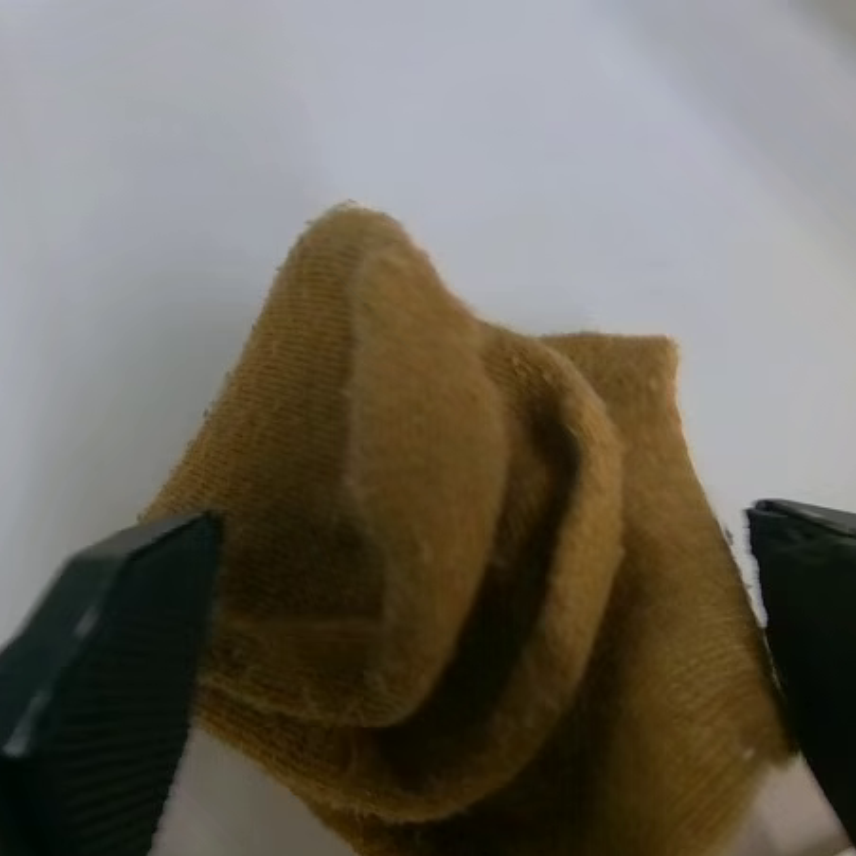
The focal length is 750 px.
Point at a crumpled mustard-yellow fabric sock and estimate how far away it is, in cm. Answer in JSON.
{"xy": [453, 624], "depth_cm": 8.2}
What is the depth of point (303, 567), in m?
0.092
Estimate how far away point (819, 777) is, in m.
0.078
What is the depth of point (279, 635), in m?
0.091
